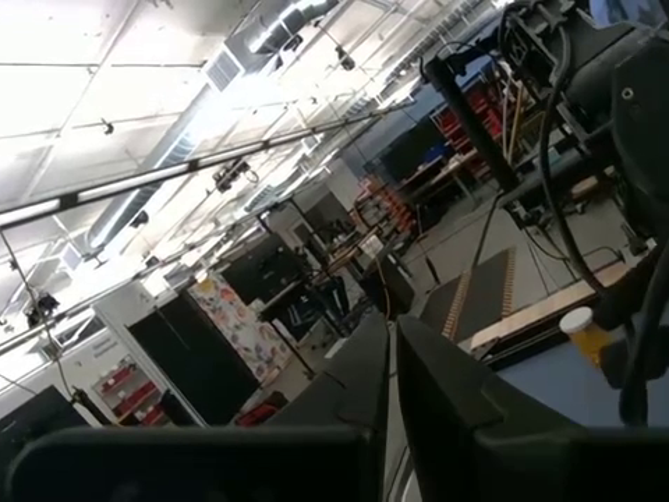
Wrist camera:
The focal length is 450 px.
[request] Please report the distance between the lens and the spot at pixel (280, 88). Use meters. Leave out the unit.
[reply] 4.9
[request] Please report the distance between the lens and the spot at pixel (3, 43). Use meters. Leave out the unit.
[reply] 2.7
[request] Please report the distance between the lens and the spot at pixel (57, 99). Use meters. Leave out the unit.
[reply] 3.3
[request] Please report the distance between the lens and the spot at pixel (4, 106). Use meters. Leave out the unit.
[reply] 3.1
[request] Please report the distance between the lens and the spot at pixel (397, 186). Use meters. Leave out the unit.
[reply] 4.9
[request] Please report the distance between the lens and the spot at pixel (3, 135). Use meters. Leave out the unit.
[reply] 3.2
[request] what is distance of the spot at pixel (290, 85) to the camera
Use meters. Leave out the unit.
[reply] 4.9
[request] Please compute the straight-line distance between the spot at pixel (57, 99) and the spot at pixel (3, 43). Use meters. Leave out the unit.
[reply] 0.6
